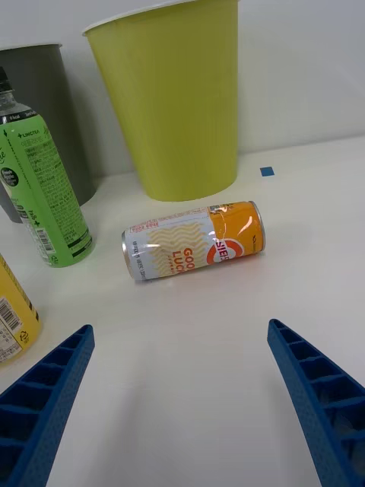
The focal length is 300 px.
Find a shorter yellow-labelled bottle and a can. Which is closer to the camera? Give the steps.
Shorter yellow-labelled bottle: pixel (11, 313), depth ~ 23.1 cm
Can: pixel (195, 240), depth ~ 27.5 cm
Depths: 23.1 < 27.5
Closer to the camera: shorter yellow-labelled bottle
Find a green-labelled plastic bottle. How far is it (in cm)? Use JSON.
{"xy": [42, 194], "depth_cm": 30.2}
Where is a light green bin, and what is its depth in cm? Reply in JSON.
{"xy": [173, 92], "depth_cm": 35.1}
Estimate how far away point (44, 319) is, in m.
0.280
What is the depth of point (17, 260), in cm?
38.4
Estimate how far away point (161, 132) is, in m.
0.384
